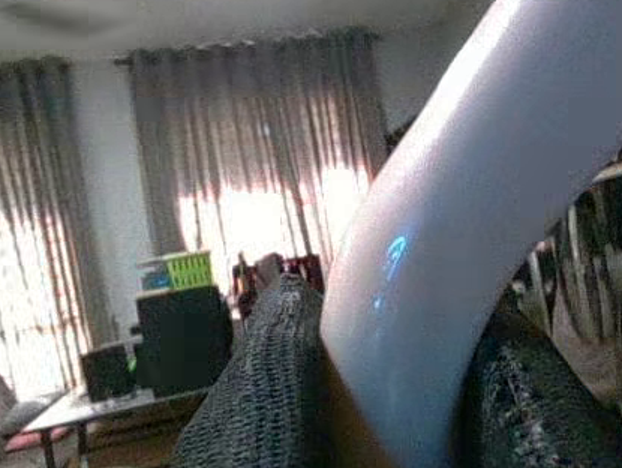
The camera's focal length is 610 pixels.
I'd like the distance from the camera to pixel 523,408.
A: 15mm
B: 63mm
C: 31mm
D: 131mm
B
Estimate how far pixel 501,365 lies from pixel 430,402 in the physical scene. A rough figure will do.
9mm
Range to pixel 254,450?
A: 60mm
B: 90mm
A
